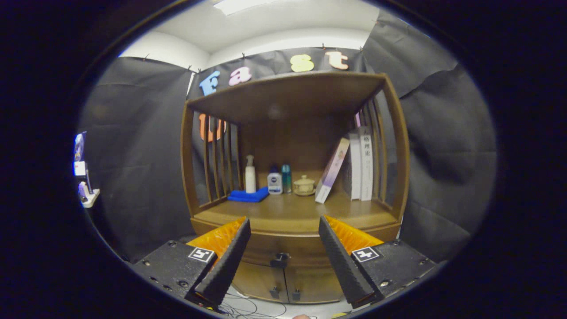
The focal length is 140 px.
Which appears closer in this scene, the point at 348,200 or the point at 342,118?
the point at 348,200

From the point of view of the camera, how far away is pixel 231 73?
3.301ft

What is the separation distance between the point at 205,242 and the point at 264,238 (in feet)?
0.72

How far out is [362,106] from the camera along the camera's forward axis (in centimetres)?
41.5

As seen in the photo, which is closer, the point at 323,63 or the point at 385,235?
the point at 385,235

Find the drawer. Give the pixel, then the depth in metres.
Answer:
[283, 248], 0.257 metres

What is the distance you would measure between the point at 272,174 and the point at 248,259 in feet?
1.30

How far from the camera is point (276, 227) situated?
0.29m

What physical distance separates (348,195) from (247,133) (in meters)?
0.54

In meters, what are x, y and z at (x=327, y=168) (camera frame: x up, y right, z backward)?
(-0.030, 0.146, -0.512)

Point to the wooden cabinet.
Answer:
[292, 177]

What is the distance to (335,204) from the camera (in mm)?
405

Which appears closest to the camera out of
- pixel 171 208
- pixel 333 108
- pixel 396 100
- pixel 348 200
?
pixel 396 100

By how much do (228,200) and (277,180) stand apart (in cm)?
22.3

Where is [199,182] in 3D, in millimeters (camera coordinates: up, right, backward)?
(-204, -755, -1045)

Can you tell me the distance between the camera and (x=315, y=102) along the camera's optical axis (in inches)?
16.46

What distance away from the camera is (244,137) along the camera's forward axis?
656mm

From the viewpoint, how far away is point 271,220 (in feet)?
1.08

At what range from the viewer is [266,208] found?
0.42m
